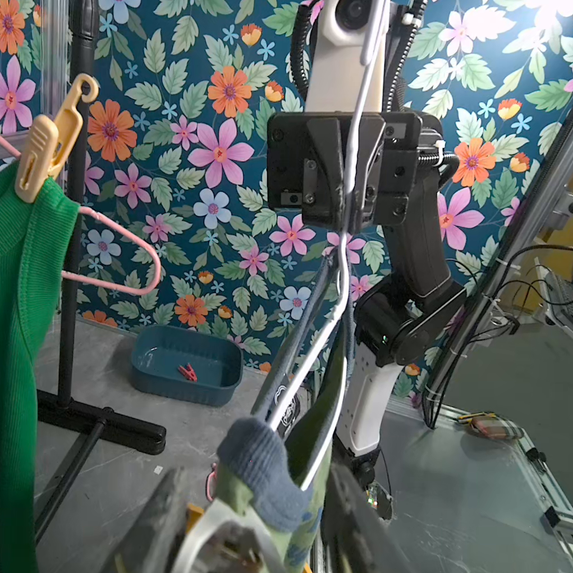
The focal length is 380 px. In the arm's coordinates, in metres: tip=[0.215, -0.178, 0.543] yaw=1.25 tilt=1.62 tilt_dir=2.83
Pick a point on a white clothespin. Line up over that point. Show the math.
White clothespin: at (226, 551)
Going straight down, the gripper lands at: (263, 485)
Error right in the picture ≈ -0.009 m
Error up in the picture ≈ -0.022 m
Picture right, in the arm's axes = (cos(yaw), sin(yaw)) = (cos(1.25), sin(1.25)) = (0.315, 0.949)
Picture up, in the arm's axes = (-sin(yaw), cos(yaw)) = (-0.949, 0.315)
Move = error right × picture right + error up × picture up = -0.009 × (0.315, 0.949) + (-0.022) × (-0.949, 0.315) = (0.018, -0.015) m
New position = tip + move = (0.215, -0.178) + (0.018, -0.015) = (0.233, -0.193) m
Distance to move = √(0.018² + (-0.015)²) = 0.023 m
Lined up before moving (within 0.02 m)? 0.023 ≥ 0.02, so no
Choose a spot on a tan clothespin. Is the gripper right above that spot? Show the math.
Tan clothespin: at (48, 148)
Going straight down, the gripper lands at: (263, 485)
Error right in the picture ≈ -0.125 m
Error up in the picture ≈ 0.144 m
Picture right, in the arm's axes = (cos(yaw), sin(yaw)) = (cos(1.25), sin(1.25)) = (0.315, 0.949)
Picture up, in the arm's axes = (-sin(yaw), cos(yaw)) = (-0.949, 0.315)
Move = error right × picture right + error up × picture up = -0.125 × (0.315, 0.949) + 0.144 × (-0.949, 0.315) = (-0.176, -0.073) m
New position = tip + move = (0.215, -0.178) + (-0.176, -0.073) = (0.039, -0.251) m
Distance to move = √((-0.176)² + (-0.073)²) = 0.191 m
Lined up (within 0.02 m)? 0.191 ≥ 0.02, so no
